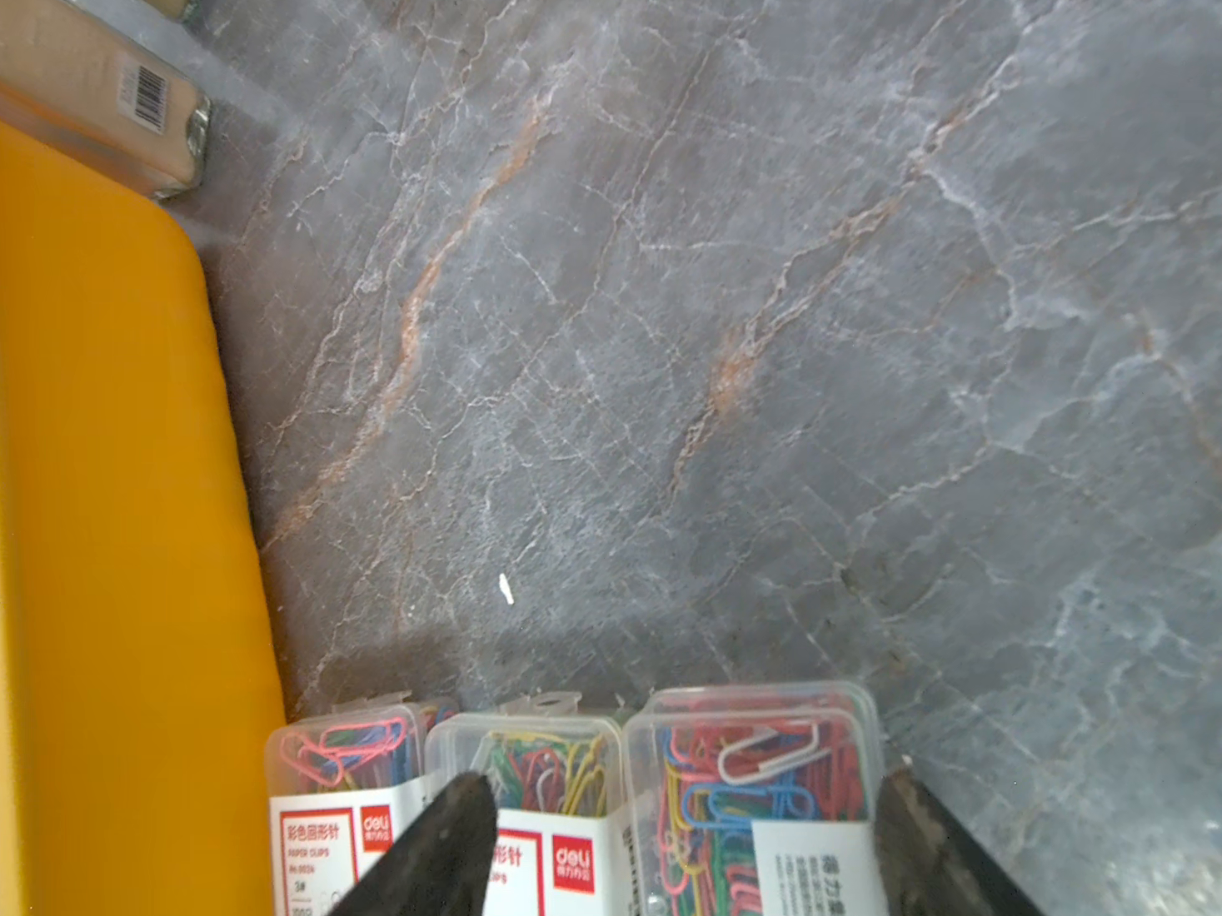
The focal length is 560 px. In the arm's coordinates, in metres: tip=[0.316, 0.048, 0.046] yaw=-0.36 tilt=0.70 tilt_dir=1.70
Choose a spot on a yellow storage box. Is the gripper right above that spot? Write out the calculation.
Yellow storage box: at (53, 289)
Where the gripper would land: (722, 763)
Offset right in the picture ~ -0.191 m
Offset up in the picture ~ 0.110 m
Picture right, in the arm's axes = (cos(yaw), sin(yaw)) = (cos(-0.36), sin(-0.36)) = (0.936, -0.352)
Picture up, in the arm's axes = (-sin(yaw), cos(yaw)) = (0.352, 0.936)
Move = offset right * picture right + offset up * picture up = -0.191 * (0.936, -0.352) + 0.110 * (0.352, 0.936) = (-0.140, 0.170) m
Goal = tip + move = (0.316, 0.048) + (-0.140, 0.170) = (0.176, 0.218) m
Length of the move = sqrt((-0.140)**2 + 0.170**2) = 0.220 m
Lined up (within 0.02 m)? 0.220 >= 0.02, so no
